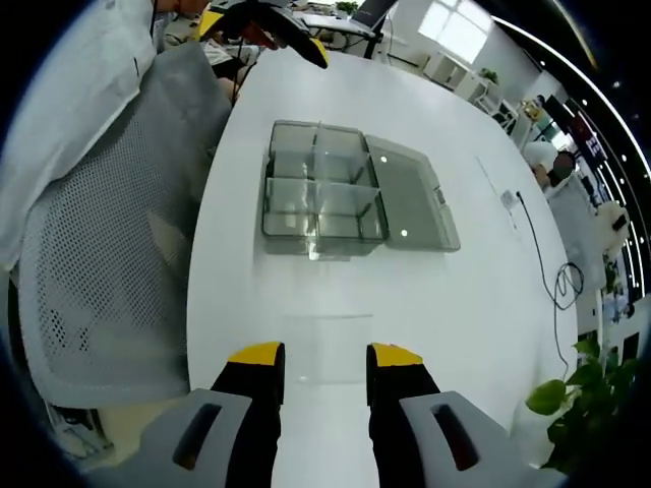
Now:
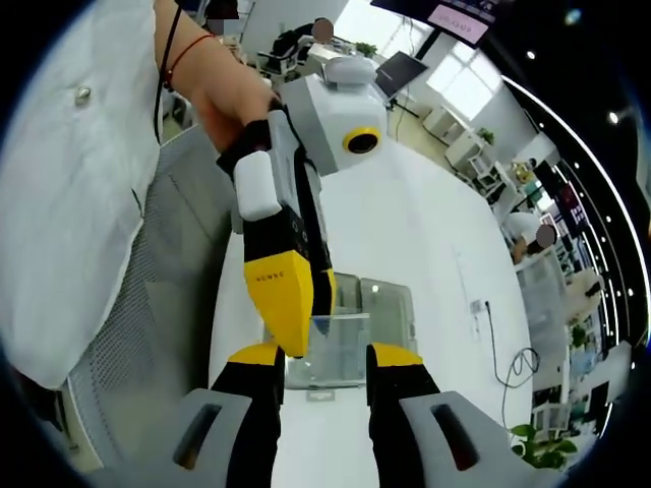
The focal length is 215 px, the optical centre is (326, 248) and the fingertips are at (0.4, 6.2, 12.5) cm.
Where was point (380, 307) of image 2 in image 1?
[395, 170]
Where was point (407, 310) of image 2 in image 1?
[429, 175]
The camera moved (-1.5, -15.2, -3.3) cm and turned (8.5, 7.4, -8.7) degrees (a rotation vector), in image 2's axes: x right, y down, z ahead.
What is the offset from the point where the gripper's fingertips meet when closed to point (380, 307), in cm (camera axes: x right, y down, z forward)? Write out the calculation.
Same point in image 1: (395, 170)
Lens distortion: too large to triangulate
Depth ≈ 33.3 cm
Right of the camera ≈ 8.9 cm
Down from the camera ≈ 9.6 cm
Offset = (right, down, depth) − fingertips = (8.9, 9.6, 33.3) − (0.4, 6.2, 12.5) = (8.5, 3.4, 20.8) cm
Would closing now pinch that exact spot? no
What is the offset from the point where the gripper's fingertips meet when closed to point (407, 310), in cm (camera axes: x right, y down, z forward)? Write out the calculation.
Same point in image 1: (429, 175)
Lens distortion: too large to triangulate
Depth ≈ 35.1 cm
Right of the camera ≈ 14.3 cm
Down from the camera ≈ 11.0 cm
Offset = (right, down, depth) − fingertips = (14.3, 11.0, 35.1) − (0.4, 6.2, 12.5) = (13.9, 4.8, 22.6) cm
Would closing now pinch that exact spot? no
